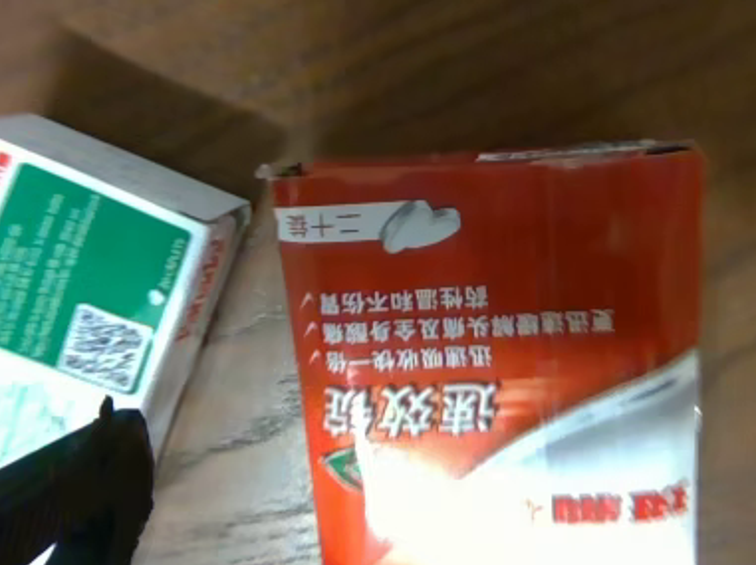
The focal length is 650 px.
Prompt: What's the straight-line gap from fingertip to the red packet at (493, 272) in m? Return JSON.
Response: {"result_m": 0.029}

